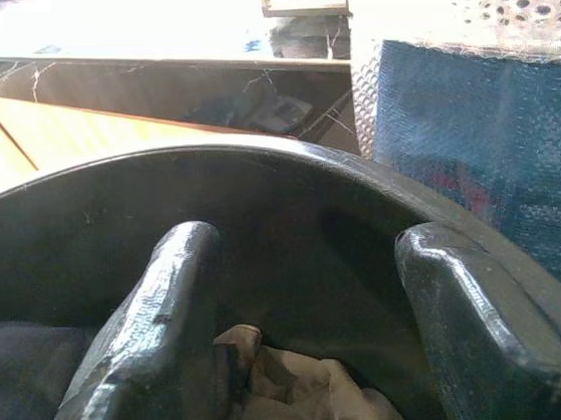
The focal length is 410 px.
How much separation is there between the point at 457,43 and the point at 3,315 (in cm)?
27.8

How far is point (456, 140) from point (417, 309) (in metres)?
0.168

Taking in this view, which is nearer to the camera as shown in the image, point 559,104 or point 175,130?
point 559,104

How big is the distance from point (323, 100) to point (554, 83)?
23.4 cm

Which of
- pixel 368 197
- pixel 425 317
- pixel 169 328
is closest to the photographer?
pixel 169 328

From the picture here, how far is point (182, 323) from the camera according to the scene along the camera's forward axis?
64mm

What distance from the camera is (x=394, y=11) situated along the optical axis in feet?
0.691

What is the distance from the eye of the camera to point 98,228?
8.42 inches

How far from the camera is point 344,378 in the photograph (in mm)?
205

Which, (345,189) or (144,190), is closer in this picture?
(345,189)

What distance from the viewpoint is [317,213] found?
162 mm

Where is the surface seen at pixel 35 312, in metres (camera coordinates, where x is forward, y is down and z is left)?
(0.231, 0.058, 0.140)

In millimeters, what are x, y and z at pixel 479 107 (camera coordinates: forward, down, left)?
(209, -53, -103)

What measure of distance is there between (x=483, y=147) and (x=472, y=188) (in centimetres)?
2.8

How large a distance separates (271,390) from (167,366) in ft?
0.579

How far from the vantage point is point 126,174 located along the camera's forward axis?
19.2 cm

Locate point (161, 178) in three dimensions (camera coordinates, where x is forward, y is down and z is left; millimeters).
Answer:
(188, -15, 55)

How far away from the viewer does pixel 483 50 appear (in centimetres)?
18.4

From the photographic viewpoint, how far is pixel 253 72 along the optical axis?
431mm

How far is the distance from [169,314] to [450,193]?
22.8 cm

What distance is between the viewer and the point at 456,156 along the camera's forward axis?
236mm

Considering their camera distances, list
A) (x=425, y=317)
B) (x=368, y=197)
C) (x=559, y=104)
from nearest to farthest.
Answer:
(x=425, y=317) < (x=368, y=197) < (x=559, y=104)
